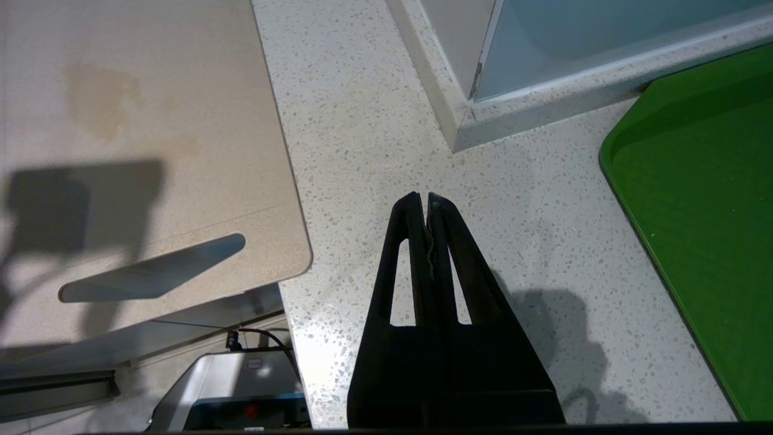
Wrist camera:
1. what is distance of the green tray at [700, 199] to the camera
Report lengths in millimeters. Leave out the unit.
323
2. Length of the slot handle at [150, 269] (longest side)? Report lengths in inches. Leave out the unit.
5.5
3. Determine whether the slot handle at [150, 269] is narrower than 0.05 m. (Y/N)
Y
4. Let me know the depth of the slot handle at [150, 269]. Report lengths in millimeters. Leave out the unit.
320
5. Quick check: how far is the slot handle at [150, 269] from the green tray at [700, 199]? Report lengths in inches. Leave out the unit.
18.2
